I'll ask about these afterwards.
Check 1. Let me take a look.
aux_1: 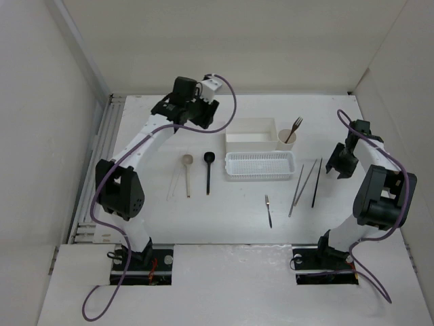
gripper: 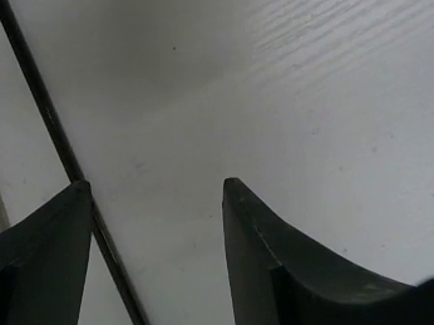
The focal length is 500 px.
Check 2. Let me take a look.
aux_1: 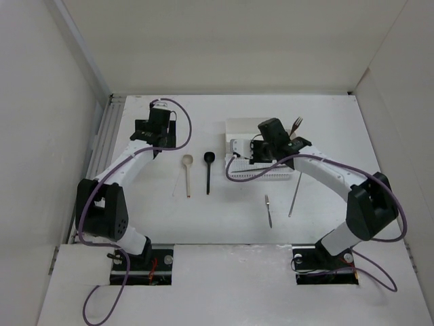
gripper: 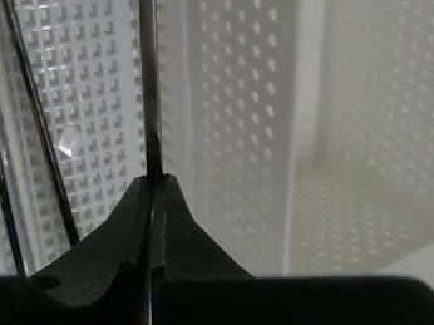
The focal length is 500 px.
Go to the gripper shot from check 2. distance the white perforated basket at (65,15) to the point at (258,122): 9.9 centimetres
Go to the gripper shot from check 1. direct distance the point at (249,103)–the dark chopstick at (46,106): 7.4 centimetres
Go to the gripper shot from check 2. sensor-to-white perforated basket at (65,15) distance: 21.4 centimetres
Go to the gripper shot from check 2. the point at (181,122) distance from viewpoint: 23.6 centimetres
